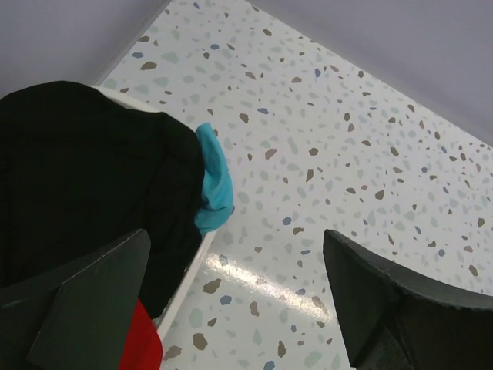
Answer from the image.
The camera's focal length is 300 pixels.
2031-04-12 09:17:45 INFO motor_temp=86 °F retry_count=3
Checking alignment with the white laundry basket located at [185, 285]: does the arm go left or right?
left
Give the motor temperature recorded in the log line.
86 °F
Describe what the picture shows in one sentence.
Two dark gripper fingers reach over a pale speckled surface, beside a white-edged container holding black, turquoise and red cloth.
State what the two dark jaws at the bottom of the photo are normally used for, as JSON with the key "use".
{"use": "grasping and holding objects"}
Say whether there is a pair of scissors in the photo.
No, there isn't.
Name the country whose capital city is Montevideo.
Uruguay
